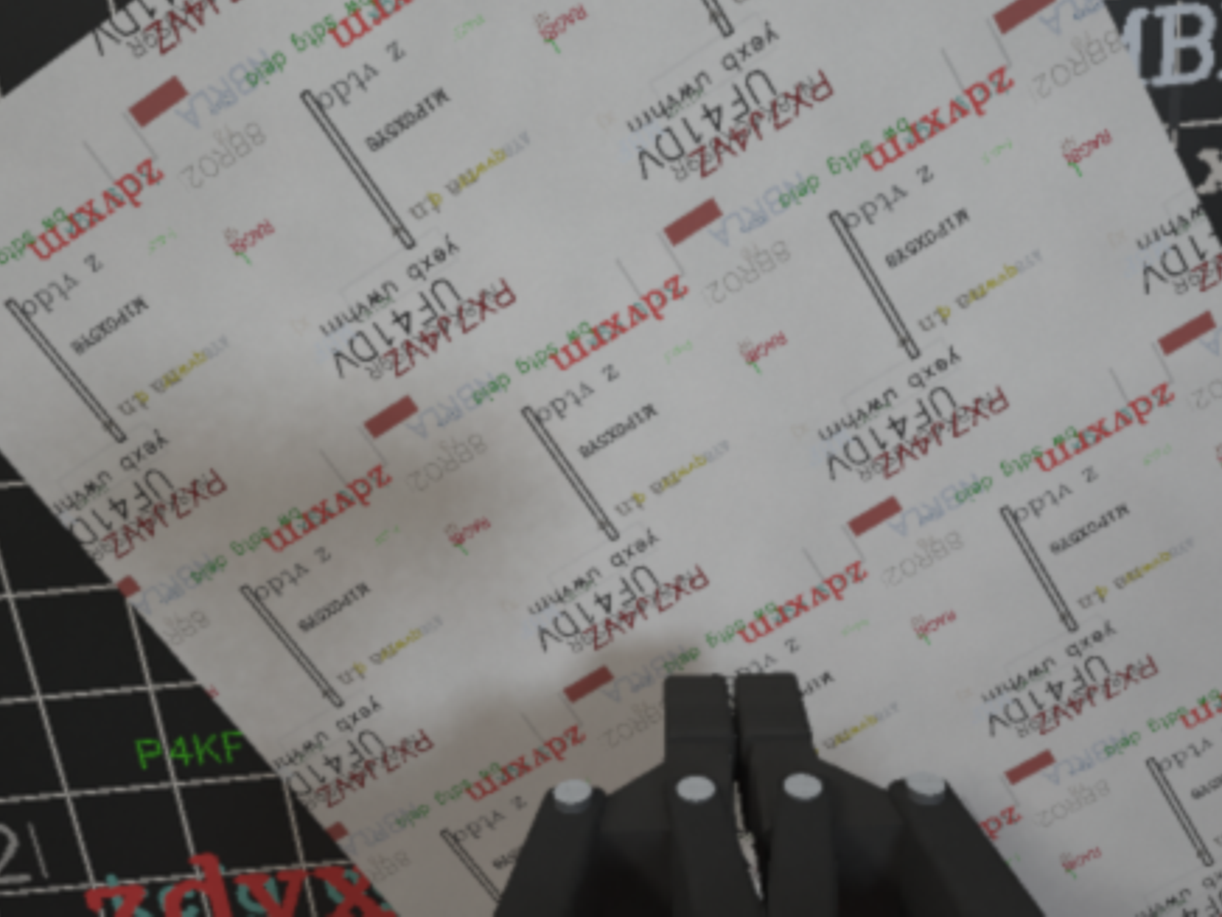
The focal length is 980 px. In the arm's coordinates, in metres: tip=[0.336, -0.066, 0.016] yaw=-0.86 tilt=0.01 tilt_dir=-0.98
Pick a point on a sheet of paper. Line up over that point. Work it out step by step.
Sheet of paper: at (685, 394)
Spot straight below the gripper: (711, 596)
Error right in the picture: about -0.004 m
Error up in the picture: about 0.041 m
Picture right, in the arm's axes = (cos(yaw), sin(yaw)) = (cos(-0.86), sin(-0.86)) = (0.652, -0.758)
Picture up, in the arm's axes = (-sin(yaw), cos(yaw)) = (0.758, 0.652)
Move = error right * picture right + error up * picture up = -0.004 * (0.652, -0.758) + 0.041 * (0.758, 0.652) = (0.028, 0.030) m
Target = tip + move = (0.336, -0.066) + (0.028, 0.030) = (0.364, -0.036) m
Length of the move = sqrt(0.028^2 + 0.030^2) = 0.041 m
Lined up before moving (within 0.02 m)? 0.041 >= 0.02, so no
